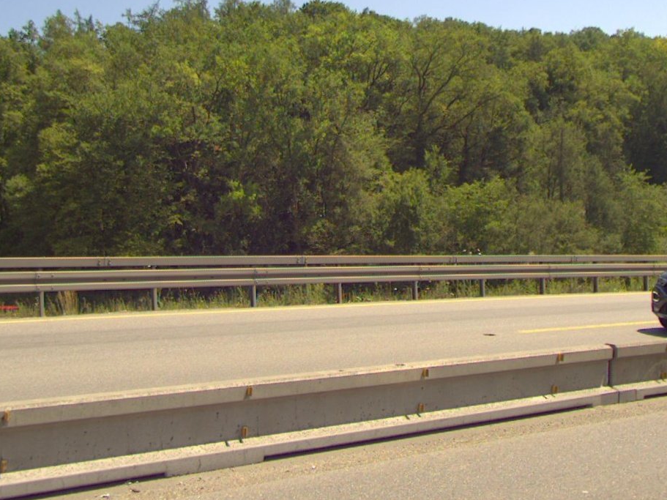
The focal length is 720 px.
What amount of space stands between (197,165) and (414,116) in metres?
25.3

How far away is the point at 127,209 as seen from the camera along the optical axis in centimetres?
5989

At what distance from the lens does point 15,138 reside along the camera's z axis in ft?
216

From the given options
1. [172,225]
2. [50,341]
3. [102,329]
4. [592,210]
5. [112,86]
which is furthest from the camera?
[592,210]

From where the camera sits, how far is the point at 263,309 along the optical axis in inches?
473

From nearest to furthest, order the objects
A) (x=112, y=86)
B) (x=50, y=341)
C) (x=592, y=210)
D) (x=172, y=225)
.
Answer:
1. (x=50, y=341)
2. (x=112, y=86)
3. (x=172, y=225)
4. (x=592, y=210)

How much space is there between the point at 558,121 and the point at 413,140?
16387 mm

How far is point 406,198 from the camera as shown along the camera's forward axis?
59.8m

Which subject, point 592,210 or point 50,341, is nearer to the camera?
point 50,341

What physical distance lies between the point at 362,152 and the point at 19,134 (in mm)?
32421

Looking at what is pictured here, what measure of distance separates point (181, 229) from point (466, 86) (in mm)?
32242

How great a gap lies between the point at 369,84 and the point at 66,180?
32.8 meters

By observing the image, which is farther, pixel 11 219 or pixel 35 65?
pixel 35 65

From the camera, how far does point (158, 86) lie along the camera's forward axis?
59460mm

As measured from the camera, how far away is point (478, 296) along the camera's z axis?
15053mm

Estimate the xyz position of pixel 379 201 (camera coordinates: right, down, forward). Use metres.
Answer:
(3.70, -3.79, 59.32)

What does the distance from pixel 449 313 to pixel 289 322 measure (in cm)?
302

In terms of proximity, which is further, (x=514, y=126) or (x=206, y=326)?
(x=514, y=126)

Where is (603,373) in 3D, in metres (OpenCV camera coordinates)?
(2.47, 1.10, 6.91)

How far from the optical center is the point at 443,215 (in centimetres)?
6381

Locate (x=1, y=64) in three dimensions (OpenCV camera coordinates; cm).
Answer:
(-3583, -1920, 7459)

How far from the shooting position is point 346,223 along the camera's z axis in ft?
196

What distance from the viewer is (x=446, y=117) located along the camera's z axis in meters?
76.2
